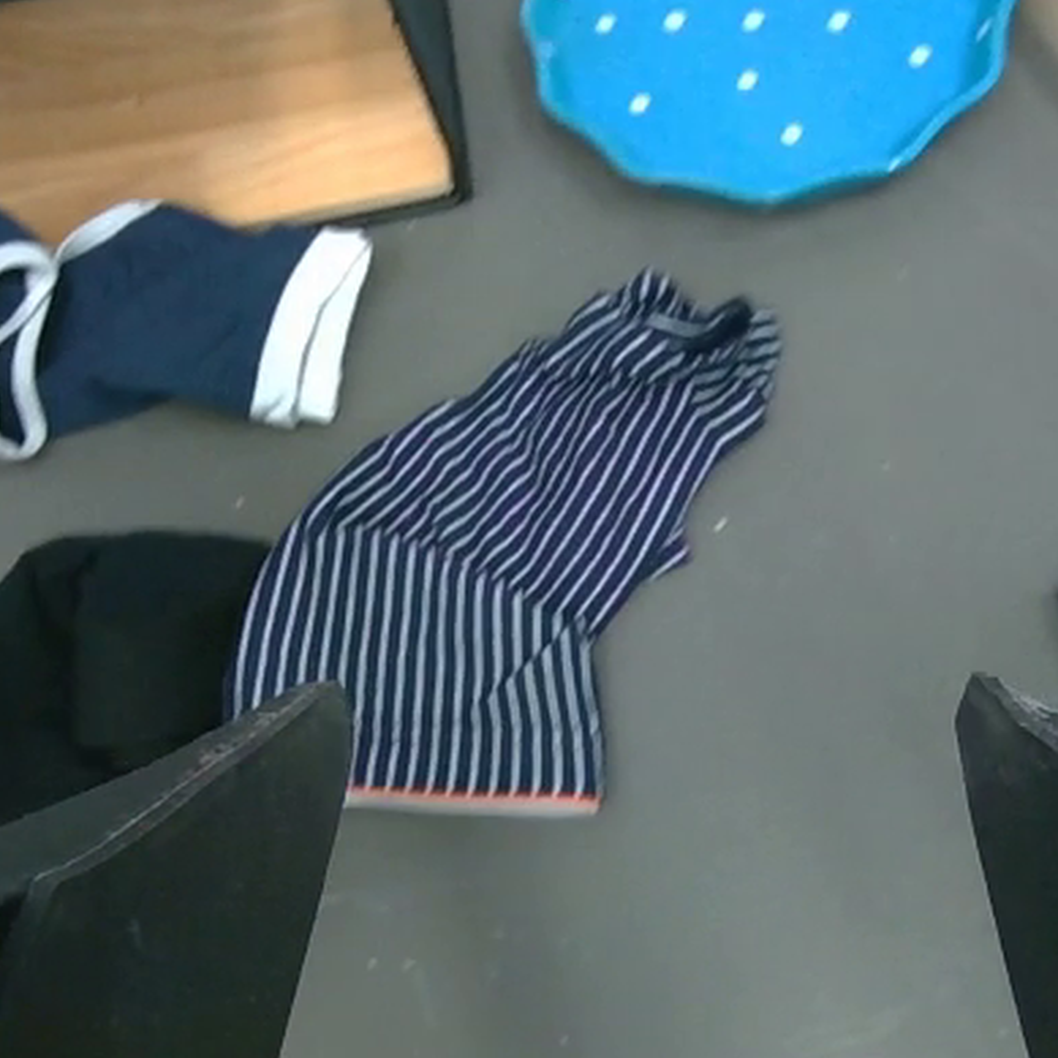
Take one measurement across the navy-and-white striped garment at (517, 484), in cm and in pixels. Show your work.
Actual size ≈ 19.0 cm
Edges: (379, 803), (600, 294)
Apparent size = sqrt((600 - 379)^2 + (803 - 294)^2) = 555 px
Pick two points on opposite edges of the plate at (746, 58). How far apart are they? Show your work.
Actual size ≈ 18.4 cm
Edges: (534, 59), (1002, 59)
Apparent size = 1002 - 534 = 468 px
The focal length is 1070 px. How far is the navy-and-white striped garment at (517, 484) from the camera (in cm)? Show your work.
Distance = focal length * actual size / apparent size = 1070 * 19.0 / 555 = 36.6 cm
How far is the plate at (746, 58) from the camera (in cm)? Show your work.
Distance = focal length * actual size / apparent size = 1070 * 18.4 / 468 = 42.1 cm
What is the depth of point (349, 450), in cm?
40.4
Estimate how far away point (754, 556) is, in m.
0.374
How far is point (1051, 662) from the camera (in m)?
0.352
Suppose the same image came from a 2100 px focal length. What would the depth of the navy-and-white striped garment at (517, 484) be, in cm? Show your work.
Distance = focal length * actual size / apparent size = 2100 * 19.0 / 555 = 71.9 cm
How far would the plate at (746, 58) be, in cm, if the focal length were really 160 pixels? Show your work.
Distance = focal length * actual size / apparent size = 160 * 18.4 / 468 = 6.3 cm
